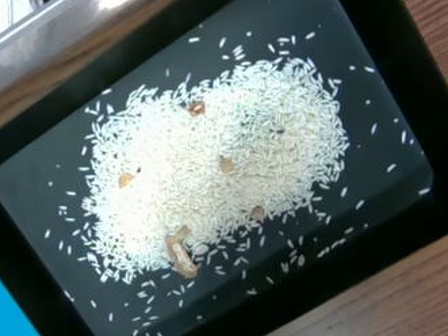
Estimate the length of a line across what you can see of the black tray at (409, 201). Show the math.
Actual size ≈ 27.6 cm
Edges: (5, 284), (427, 50)
Size in pixels = sqrt((427 - 5)^2 + (284 - 50)^2) = 483 px
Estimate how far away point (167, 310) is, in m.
0.308
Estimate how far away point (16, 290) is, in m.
0.278
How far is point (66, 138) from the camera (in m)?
0.289
